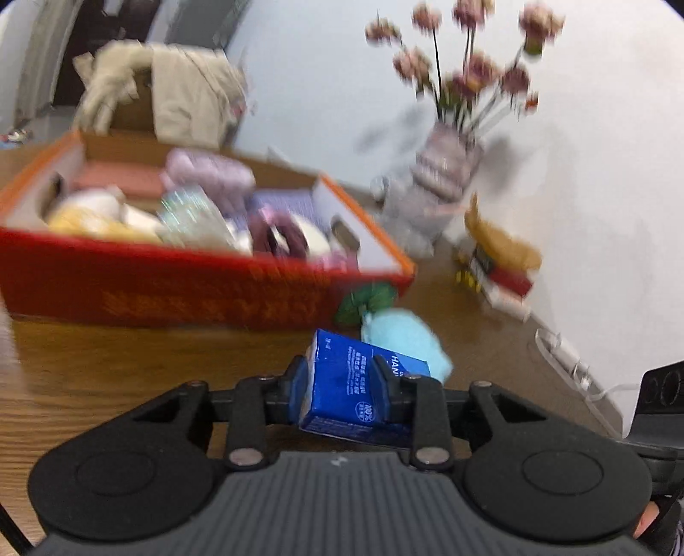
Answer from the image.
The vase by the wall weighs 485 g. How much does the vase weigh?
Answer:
The vase weighs 485 g.
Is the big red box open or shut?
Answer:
The big red box is open at the top.
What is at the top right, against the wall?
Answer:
It is a vase of pinkish flowers.
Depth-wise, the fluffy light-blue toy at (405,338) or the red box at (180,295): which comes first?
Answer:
red box
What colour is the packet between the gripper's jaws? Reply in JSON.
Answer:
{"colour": "blue"}
